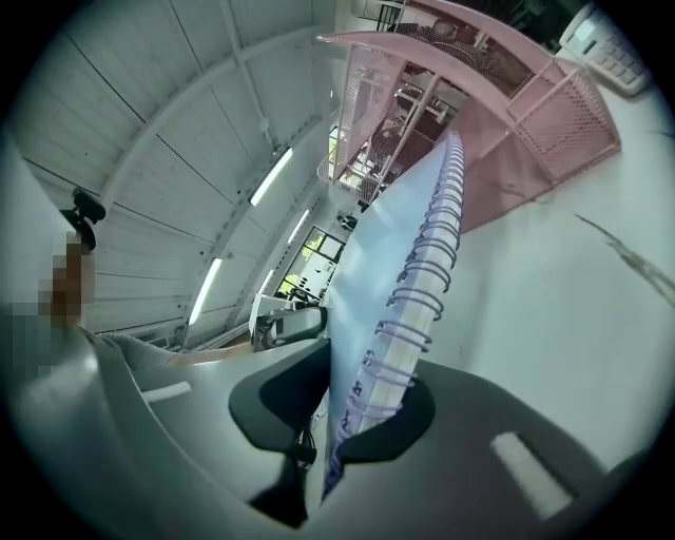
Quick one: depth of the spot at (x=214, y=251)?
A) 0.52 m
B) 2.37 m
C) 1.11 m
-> B
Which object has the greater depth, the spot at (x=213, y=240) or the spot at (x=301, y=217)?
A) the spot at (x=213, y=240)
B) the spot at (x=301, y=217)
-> B
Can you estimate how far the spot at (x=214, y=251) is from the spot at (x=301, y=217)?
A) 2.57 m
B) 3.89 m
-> A
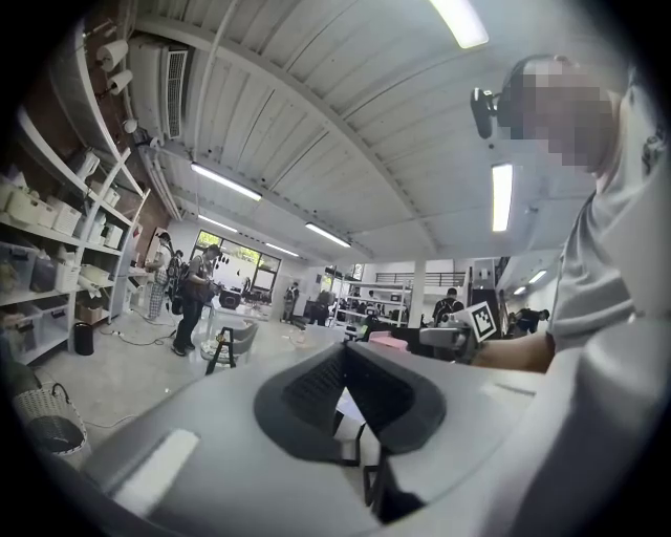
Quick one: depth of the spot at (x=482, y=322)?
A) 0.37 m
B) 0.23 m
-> B
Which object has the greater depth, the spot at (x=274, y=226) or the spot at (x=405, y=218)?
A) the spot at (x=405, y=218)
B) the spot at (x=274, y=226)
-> B
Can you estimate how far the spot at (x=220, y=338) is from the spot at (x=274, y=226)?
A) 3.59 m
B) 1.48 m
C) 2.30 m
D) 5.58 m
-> A
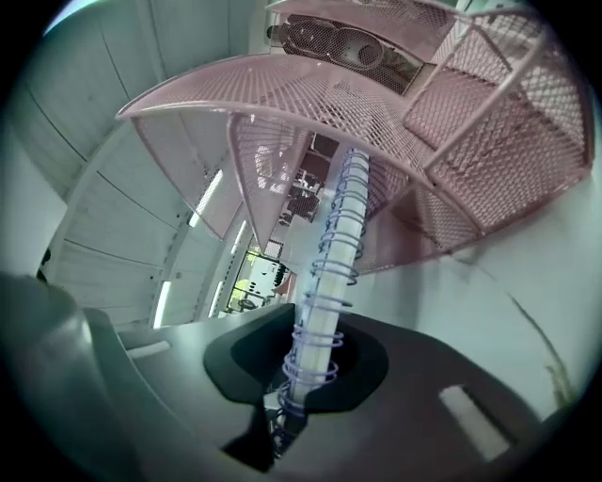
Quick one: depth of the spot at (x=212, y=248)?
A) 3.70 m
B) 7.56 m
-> A
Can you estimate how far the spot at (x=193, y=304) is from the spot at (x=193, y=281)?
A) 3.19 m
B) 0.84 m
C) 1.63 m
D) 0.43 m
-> B
